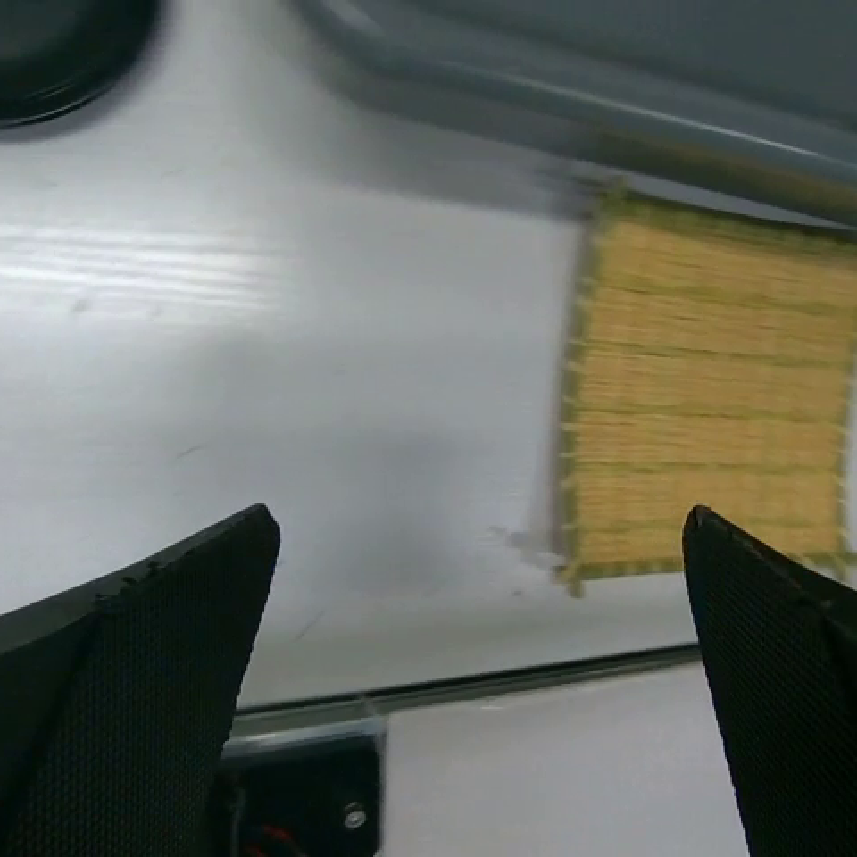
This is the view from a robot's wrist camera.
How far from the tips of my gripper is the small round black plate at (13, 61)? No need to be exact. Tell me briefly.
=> About 27 cm from the small round black plate.
